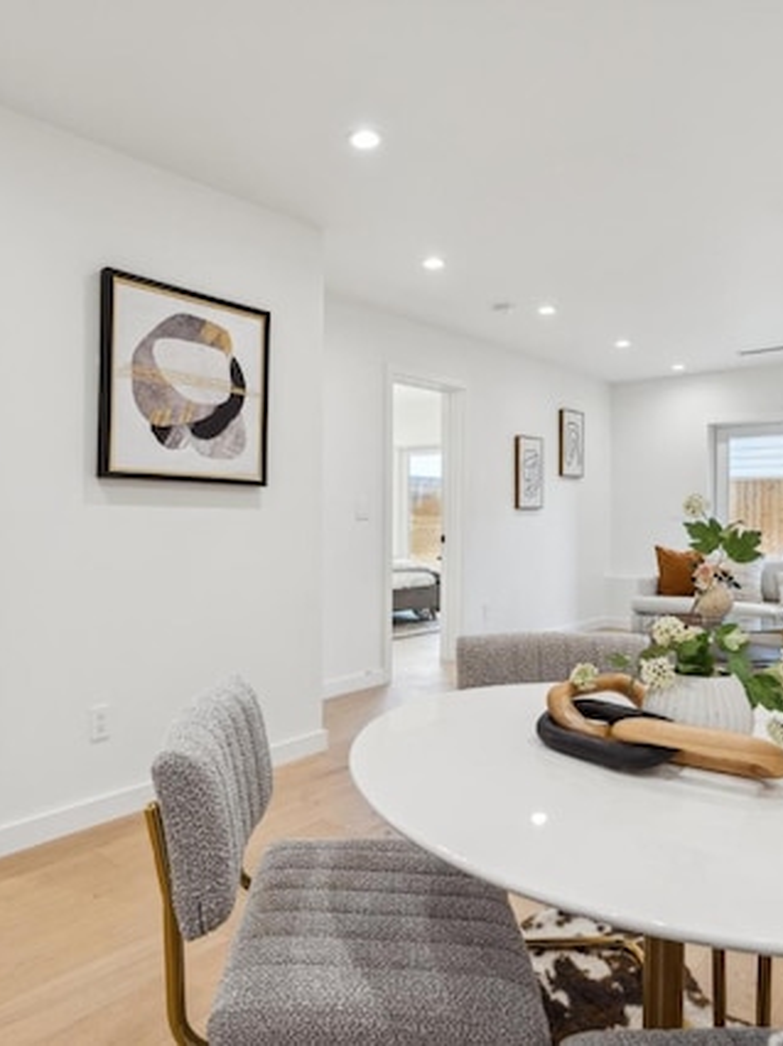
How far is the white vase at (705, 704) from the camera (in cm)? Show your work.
Edge pixels: (644, 691), (753, 709)
True span ≈ 18.7 cm
Apparent span = √((753 − 644)² + (709 − 691)²) = 110 px
Focal length ≈ 770 px
Depth = focal length × true span / apparent span = 770 × 18.7 / 110 = 130.9 cm
